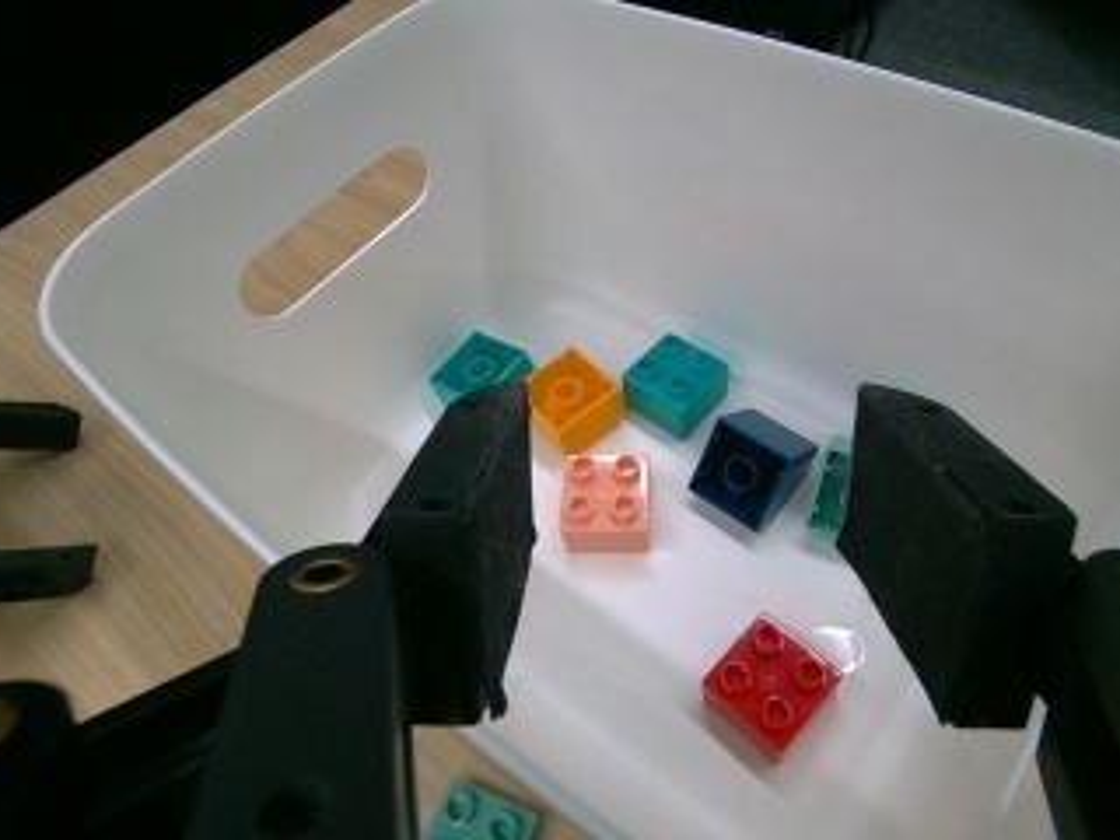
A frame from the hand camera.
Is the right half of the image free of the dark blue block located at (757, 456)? no
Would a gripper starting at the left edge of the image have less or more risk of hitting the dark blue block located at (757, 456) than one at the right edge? less
